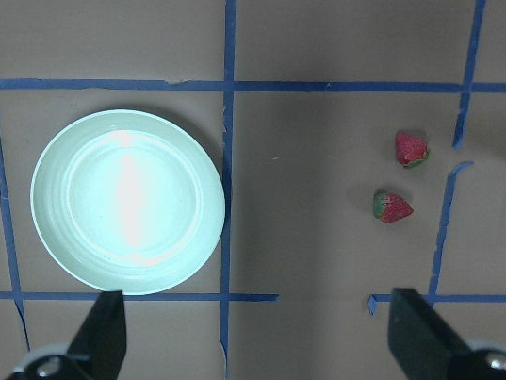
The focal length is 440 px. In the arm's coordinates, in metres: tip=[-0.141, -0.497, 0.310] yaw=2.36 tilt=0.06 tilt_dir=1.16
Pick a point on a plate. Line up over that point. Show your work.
Plate: pixel (127, 200)
Where the gripper would land: (235, 154)
Gap right in the picture ~ -0.114 m
Gap up in the picture ~ -0.046 m
Picture right, in the arm's axes = (cos(yaw), sin(yaw)) = (cos(2.36), sin(2.36)) = (-0.710, 0.704)
Picture up, in the arm's axes = (-sin(yaw), cos(yaw)) = (-0.704, -0.710)
Move = gap right * picture right + gap up * picture up = -0.114 * (-0.710, 0.704) + (-0.046) * (-0.704, -0.710) = (0.113, -0.048) m
Target = tip + move = (-0.141, -0.497) + (0.113, -0.048) = (-0.028, -0.545) m
Length of the move = sqrt(0.113**2 + (-0.048)**2) = 0.123 m
Lined up already (within 0.02 m)? 0.123 >= 0.02, so no
